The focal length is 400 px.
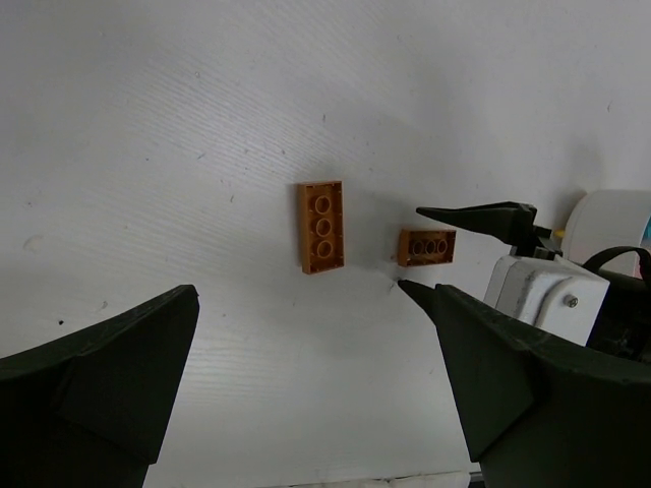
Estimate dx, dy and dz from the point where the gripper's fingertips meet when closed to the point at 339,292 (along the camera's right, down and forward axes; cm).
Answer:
(1.4, 1.7, 16.5)

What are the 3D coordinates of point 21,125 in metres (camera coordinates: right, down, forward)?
(-0.143, -0.058, 0.184)

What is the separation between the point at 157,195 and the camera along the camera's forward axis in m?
0.22

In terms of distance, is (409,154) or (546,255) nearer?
(546,255)

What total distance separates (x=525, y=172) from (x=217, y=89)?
0.35 meters

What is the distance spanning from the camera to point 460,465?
475 mm

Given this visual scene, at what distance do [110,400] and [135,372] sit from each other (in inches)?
0.48

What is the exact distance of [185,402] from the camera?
256 mm

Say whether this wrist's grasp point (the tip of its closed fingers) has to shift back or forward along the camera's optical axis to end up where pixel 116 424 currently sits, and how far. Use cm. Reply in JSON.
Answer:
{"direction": "back", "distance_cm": 5.5}

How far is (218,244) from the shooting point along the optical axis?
0.819 feet

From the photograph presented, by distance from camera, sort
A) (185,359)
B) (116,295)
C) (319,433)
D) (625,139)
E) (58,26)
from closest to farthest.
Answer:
(185,359)
(58,26)
(116,295)
(319,433)
(625,139)

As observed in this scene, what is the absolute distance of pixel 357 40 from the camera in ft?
0.92

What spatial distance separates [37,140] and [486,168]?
0.37 meters

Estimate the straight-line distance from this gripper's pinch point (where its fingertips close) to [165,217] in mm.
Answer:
123

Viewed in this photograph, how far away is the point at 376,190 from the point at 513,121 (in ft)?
0.65

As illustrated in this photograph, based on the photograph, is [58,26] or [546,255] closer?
[58,26]

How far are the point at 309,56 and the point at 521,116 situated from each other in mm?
266

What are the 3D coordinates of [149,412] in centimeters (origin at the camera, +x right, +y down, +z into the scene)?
(-5.0, 4.6, 11.1)

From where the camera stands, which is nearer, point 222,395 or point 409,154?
point 222,395

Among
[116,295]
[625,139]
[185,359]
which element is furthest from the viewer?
[625,139]

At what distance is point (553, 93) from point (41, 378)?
1.723 feet

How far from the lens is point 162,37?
0.690 ft

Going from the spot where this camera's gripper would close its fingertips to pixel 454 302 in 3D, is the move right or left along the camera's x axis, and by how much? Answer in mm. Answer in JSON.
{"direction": "right", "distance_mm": 46}

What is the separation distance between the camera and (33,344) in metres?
0.20

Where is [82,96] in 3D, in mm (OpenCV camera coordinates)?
(-122, -76, 195)

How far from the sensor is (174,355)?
0.423ft

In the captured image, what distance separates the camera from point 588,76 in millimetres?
486
